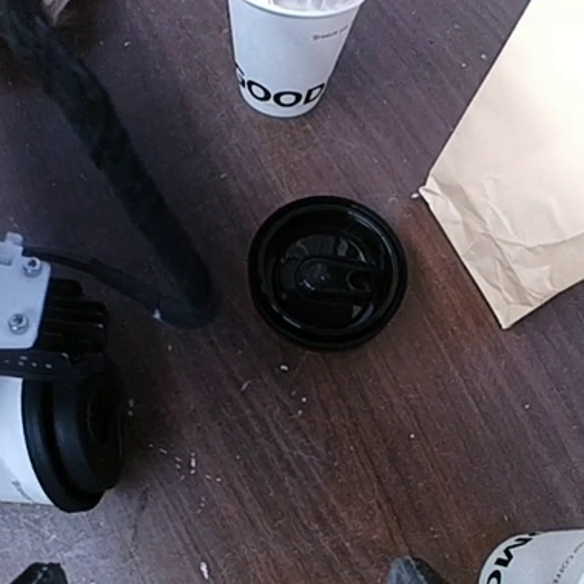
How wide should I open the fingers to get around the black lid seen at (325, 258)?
8.7 centimetres

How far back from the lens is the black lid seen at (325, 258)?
30.2 centimetres

